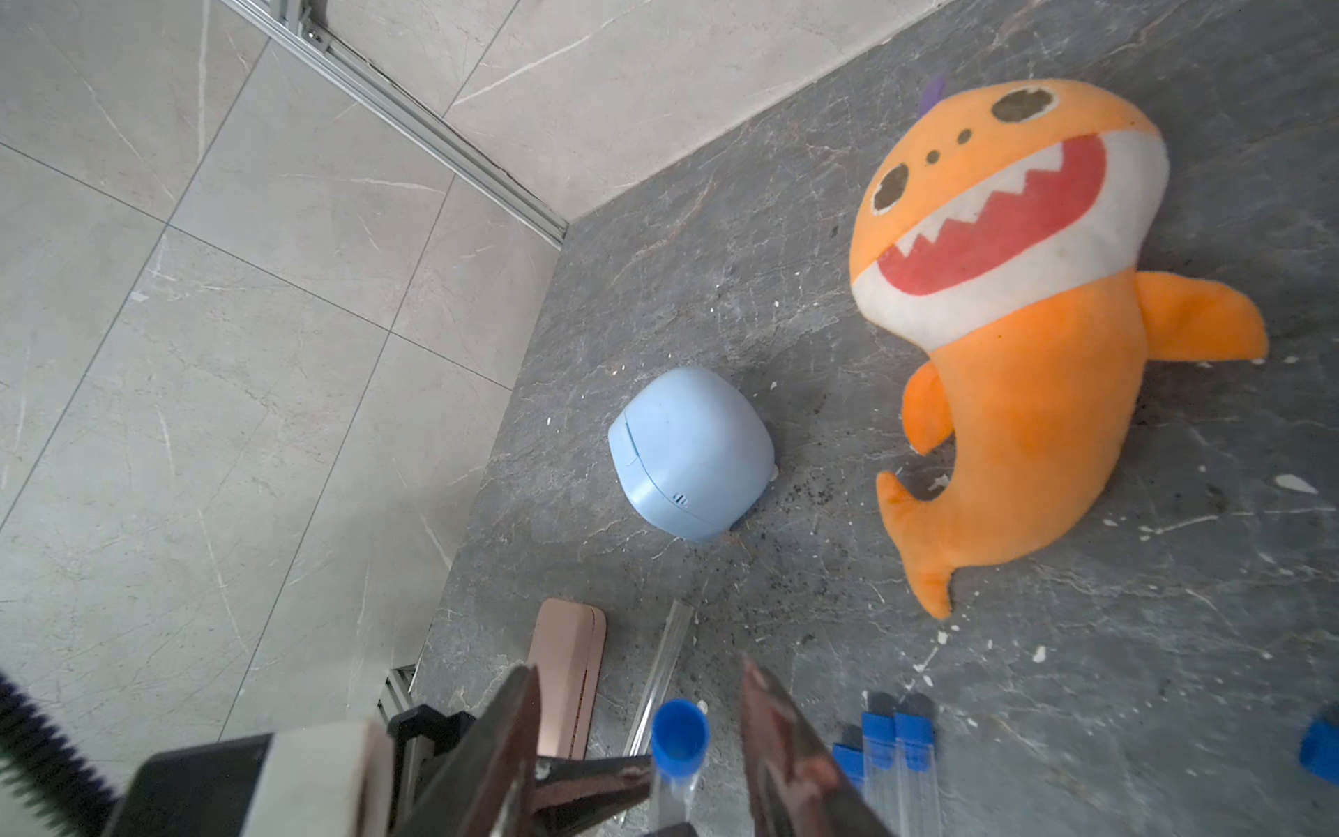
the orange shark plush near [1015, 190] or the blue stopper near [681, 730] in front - The blue stopper.
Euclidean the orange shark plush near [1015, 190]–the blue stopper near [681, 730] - 22.4 cm.
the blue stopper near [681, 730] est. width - 1.6 cm.
